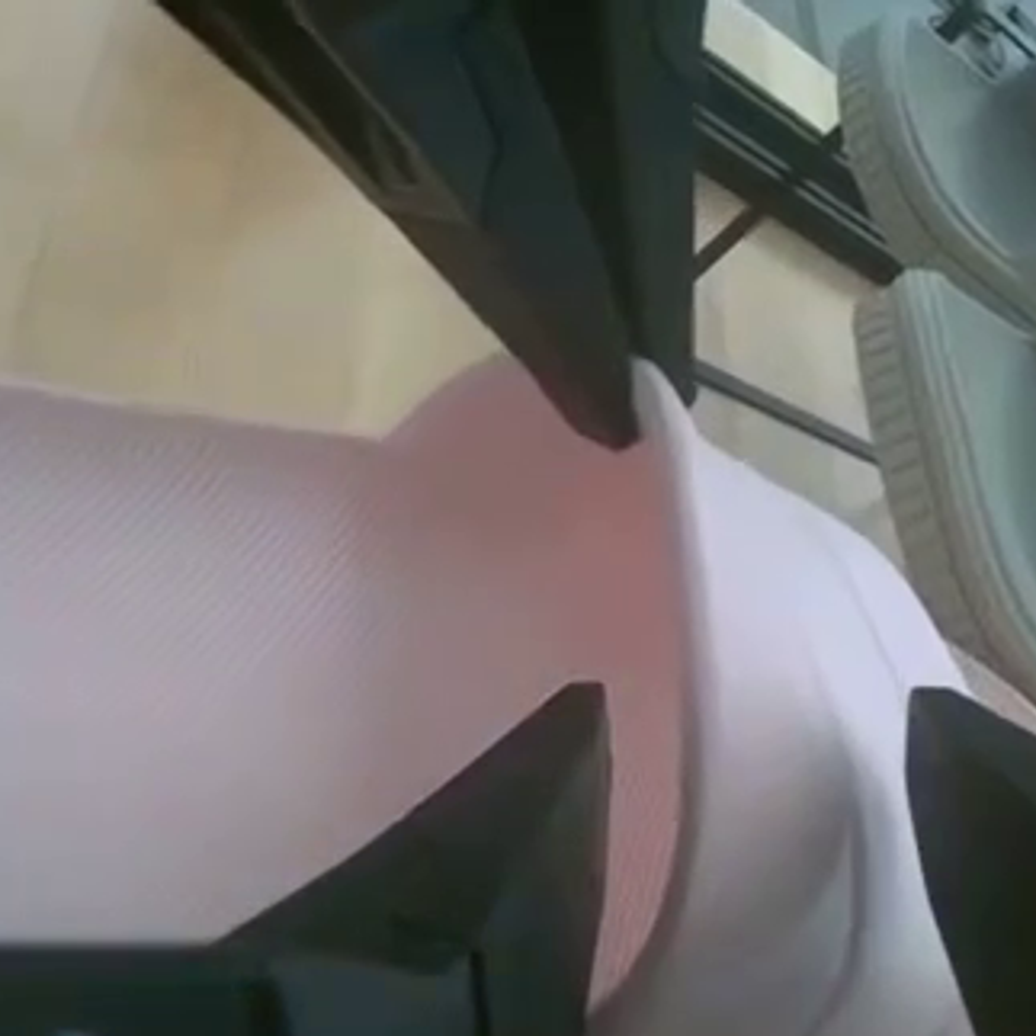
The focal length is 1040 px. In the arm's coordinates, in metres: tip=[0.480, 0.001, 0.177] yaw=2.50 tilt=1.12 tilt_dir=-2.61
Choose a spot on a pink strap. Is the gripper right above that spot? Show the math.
Pink strap: at (787, 771)
Going straight down, the gripper lands at: (741, 749)
Error right in the image ≈ 0.006 m
Error up in the image ≈ -0.002 m
Image right, in the arm's axes = (cos(yaw), sin(yaw)) = (cos(2.50), sin(2.50)) = (-0.801, 0.598)
Image up, in the arm's axes = (-sin(yaw), cos(yaw)) = (-0.598, -0.801)
Move = error right · image right + error up · image up = 0.006 · (-0.801, 0.598) + (-0.002) · (-0.598, -0.801) = (-0.004, 0.005) m
Goal = tip + move = (0.480, 0.001) + (-0.004, 0.005) = (0.476, 0.006) m
Length of the move = √((-0.004)² + 0.005²) = 0.006 m
Lined up (within 0.02 m)? 0.006 < 0.02, so yes
